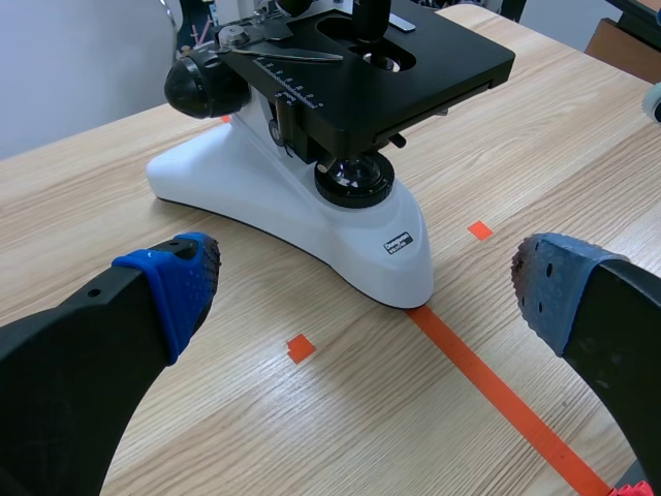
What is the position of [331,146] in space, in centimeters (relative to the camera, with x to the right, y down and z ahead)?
(-0.2, -5.8, 21.4)

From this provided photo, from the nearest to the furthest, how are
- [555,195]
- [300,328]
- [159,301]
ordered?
[159,301] < [300,328] < [555,195]

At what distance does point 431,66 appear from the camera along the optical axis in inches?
9.36

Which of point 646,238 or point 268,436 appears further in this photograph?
point 646,238

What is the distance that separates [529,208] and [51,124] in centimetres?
131.4

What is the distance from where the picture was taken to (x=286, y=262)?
0.373m

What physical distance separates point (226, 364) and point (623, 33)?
108.9 centimetres

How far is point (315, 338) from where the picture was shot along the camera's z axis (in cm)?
32.8

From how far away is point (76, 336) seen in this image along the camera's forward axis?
70 mm

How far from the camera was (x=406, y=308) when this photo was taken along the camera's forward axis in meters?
0.346

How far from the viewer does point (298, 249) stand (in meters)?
0.383

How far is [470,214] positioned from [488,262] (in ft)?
0.207

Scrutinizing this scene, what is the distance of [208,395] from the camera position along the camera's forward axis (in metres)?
0.298

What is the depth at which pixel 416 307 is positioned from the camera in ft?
1.139

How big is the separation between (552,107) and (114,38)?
4.016ft

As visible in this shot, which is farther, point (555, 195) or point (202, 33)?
point (202, 33)

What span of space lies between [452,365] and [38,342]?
297mm

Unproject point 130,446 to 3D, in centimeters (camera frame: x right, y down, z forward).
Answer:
(-13.9, 13.1, 27.5)

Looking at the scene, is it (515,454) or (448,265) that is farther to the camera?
(448,265)

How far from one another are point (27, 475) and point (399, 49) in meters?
0.267

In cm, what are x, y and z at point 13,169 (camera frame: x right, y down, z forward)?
(-35.5, -9.5, 44.6)

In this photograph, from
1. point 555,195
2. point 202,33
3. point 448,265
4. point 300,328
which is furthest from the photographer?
point 202,33

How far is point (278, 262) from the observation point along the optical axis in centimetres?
37.3
